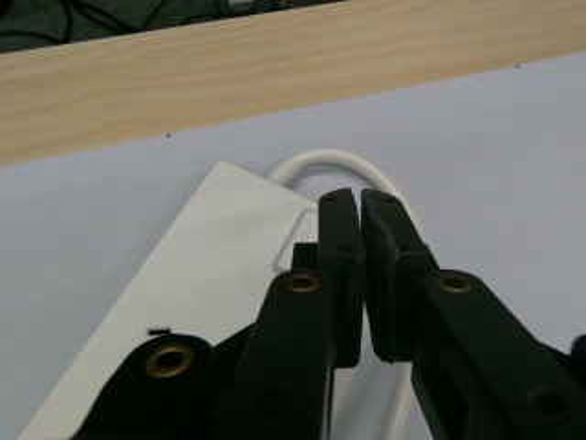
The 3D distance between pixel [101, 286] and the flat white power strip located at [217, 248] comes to 0.057 m.
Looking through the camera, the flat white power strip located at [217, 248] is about 0.153 m away.
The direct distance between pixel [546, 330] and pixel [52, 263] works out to 0.212 m.
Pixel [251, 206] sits 0.160 m from the camera.
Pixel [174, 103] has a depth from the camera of 0.241 m.
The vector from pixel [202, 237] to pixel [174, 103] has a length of 0.119 m.
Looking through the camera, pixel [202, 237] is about 0.155 m away.
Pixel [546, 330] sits 0.159 m from the camera.
